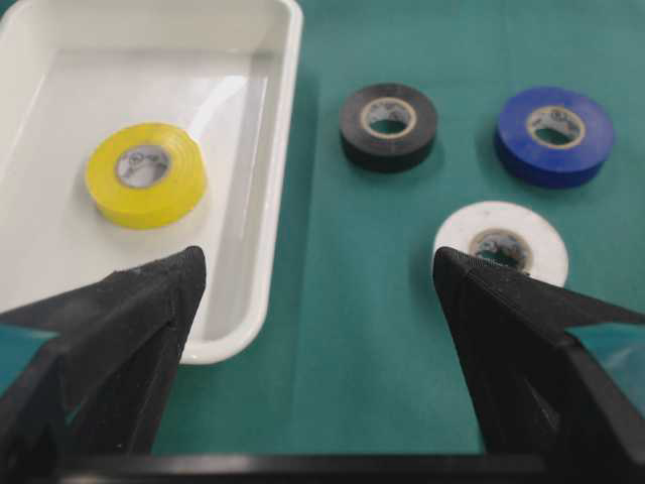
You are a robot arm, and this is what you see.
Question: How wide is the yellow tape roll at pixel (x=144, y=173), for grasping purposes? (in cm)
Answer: About 7.3 cm

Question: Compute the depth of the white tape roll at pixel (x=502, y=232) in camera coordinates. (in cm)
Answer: About 38.6 cm

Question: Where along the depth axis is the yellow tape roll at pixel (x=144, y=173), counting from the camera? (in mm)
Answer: About 432 mm

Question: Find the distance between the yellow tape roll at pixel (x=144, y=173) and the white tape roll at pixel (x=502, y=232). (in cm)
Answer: About 23.6 cm

